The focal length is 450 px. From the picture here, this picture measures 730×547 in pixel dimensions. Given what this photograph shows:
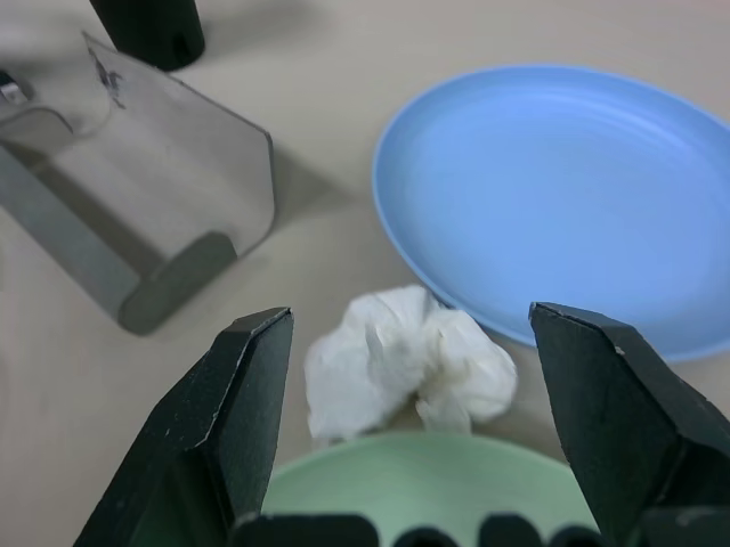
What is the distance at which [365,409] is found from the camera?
0.520 ft

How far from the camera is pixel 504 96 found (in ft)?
0.90

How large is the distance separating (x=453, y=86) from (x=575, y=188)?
9.1 centimetres

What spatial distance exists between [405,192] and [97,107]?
0.22 meters

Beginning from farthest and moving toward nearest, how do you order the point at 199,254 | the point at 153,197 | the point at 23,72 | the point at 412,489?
the point at 23,72 → the point at 153,197 → the point at 199,254 → the point at 412,489

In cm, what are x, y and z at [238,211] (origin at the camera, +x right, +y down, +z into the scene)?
(-6.2, -3.2, 23.4)

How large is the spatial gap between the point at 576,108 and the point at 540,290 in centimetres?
13.5

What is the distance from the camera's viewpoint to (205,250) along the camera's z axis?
0.21 metres

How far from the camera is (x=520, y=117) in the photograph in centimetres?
26.5

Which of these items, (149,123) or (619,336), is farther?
(149,123)

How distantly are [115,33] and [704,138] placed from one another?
36.5 centimetres

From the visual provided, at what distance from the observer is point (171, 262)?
199 mm

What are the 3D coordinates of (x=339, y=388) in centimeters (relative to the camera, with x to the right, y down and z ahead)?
(-0.7, 4.1, 16.2)

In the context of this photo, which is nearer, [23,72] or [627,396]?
[627,396]

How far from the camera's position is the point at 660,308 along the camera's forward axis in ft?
0.63

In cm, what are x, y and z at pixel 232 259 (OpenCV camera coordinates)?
(-6.1, -0.7, 21.7)

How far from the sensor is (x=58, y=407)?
0.18 m

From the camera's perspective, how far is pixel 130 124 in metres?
0.29

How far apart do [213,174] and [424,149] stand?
118mm

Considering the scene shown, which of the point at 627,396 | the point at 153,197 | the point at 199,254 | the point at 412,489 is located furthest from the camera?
the point at 153,197

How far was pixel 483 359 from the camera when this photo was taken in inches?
6.16

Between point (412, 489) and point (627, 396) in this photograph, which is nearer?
point (627, 396)

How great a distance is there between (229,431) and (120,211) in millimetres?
222
